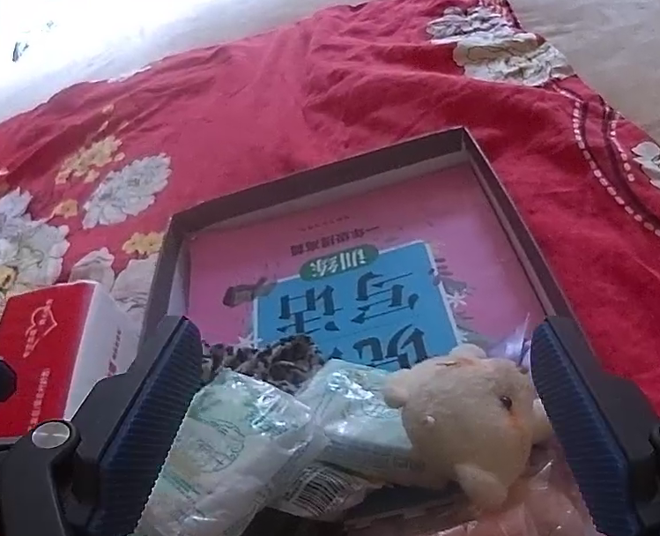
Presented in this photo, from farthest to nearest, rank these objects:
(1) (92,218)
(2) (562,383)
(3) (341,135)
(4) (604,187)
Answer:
(1) (92,218), (3) (341,135), (4) (604,187), (2) (562,383)

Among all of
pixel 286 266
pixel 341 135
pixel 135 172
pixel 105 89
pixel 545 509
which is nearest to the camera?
pixel 545 509

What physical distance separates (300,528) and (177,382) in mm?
123

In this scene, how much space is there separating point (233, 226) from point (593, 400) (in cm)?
33.5

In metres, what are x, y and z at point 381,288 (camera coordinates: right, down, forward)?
(0.030, 0.012, 0.323)

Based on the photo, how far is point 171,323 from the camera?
11.5 centimetres

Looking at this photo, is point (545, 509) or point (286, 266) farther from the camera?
point (286, 266)

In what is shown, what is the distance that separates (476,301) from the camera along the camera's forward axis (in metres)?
0.293

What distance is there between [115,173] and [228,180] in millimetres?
167

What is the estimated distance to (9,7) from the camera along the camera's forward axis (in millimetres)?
1295

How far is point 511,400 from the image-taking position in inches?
7.06

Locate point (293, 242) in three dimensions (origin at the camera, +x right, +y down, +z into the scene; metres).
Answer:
(-0.025, -0.017, 0.373)

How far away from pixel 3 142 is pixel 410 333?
2.299 feet

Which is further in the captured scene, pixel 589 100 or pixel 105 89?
pixel 105 89

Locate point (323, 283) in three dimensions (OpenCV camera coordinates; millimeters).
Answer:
(-4, 10, 340)

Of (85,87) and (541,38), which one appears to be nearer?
(541,38)

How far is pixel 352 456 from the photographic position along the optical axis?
0.207 meters

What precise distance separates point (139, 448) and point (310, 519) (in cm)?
13.5

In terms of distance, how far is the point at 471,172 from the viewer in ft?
1.191

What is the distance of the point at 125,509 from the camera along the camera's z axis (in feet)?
0.260

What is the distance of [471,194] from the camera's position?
1.150ft

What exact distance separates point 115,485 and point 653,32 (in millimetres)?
570

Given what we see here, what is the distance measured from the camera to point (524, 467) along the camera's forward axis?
17.5 cm
